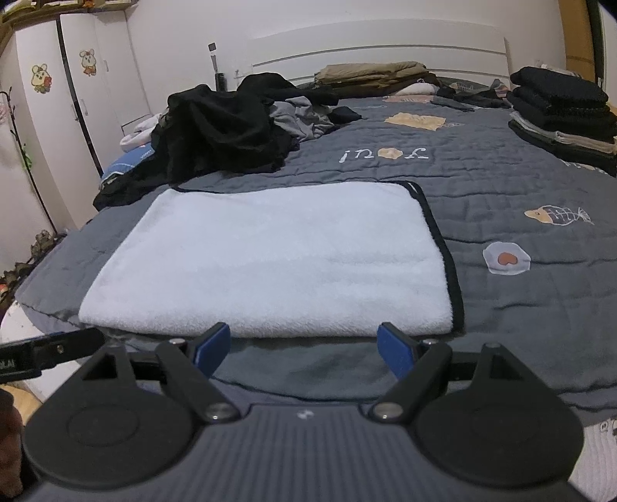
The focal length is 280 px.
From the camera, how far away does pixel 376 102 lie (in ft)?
3.841

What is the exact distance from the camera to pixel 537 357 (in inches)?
7.00

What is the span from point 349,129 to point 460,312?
2.454 feet

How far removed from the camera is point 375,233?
0.990ft

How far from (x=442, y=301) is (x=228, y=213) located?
31.1cm

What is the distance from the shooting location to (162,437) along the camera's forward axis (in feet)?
0.151

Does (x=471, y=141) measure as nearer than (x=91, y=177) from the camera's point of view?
Yes

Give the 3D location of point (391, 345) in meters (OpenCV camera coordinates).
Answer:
(0.038, 0.037, 0.116)

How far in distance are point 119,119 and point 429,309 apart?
100.80 inches

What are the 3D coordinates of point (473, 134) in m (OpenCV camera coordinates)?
(0.479, -0.353, 0.655)

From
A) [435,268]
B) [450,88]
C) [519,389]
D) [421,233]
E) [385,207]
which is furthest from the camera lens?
[450,88]

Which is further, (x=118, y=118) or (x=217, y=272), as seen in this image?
(x=118, y=118)

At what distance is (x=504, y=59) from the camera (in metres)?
1.141

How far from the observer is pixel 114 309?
304mm

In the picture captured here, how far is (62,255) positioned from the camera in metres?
0.516

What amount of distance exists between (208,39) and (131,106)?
2.892 feet

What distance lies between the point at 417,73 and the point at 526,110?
929 mm

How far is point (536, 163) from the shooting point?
0.454 metres

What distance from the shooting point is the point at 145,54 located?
5.713 feet

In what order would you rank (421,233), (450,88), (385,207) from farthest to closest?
(450,88) → (385,207) → (421,233)

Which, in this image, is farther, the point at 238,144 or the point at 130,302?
the point at 238,144

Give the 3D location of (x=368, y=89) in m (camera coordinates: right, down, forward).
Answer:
(0.336, -0.889, 1.293)

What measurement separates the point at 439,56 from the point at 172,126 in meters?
1.628
